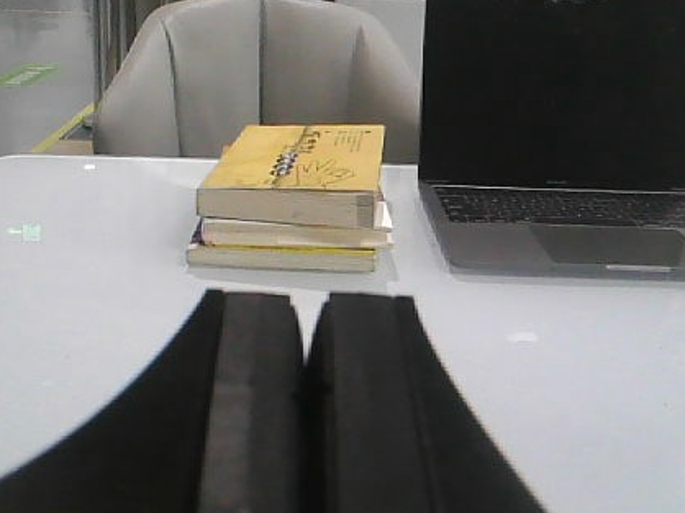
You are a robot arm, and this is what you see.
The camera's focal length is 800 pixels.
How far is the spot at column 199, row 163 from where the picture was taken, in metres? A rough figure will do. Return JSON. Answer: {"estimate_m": 0.90}
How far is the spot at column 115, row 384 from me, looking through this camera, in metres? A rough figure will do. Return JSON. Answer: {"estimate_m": 0.49}
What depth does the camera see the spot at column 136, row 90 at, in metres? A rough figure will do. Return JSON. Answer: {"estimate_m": 1.07}
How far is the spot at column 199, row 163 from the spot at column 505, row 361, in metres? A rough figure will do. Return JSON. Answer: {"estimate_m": 0.48}
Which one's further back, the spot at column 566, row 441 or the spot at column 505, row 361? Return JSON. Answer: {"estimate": "spot at column 505, row 361"}
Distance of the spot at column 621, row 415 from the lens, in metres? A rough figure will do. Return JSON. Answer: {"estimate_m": 0.49}
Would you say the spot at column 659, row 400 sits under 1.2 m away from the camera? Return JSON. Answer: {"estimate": true}
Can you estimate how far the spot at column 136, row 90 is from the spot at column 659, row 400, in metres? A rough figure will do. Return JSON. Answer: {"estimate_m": 0.80}
